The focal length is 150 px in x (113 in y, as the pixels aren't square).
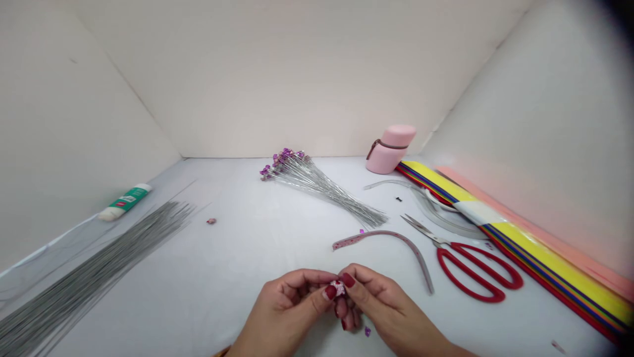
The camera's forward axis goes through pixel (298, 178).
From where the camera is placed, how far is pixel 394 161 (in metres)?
0.425

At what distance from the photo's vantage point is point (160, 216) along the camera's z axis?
0.306 meters

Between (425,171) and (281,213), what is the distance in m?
0.411

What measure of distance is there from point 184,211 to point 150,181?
0.191 metres

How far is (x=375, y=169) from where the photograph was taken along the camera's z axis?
17.44 inches

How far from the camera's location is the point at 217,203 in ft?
1.097

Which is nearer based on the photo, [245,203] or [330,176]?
[245,203]

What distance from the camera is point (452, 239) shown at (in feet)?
0.910

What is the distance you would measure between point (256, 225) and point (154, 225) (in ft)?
0.628

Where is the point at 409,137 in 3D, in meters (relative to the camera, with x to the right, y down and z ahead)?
(0.264, -0.130, 0.367)

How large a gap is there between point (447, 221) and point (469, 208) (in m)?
0.057

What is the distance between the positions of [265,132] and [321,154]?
492mm

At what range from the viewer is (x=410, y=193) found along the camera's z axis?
1.213 ft

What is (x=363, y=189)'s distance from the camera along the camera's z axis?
37.8cm

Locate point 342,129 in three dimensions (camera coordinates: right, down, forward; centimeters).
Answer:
(28.9, -42.9, 100.6)

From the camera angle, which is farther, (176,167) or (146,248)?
(176,167)

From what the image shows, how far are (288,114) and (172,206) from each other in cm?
132.6

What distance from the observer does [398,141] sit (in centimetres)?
37.3

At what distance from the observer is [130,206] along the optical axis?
1.080ft

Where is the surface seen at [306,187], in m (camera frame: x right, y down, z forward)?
(0.020, 0.028, 0.375)
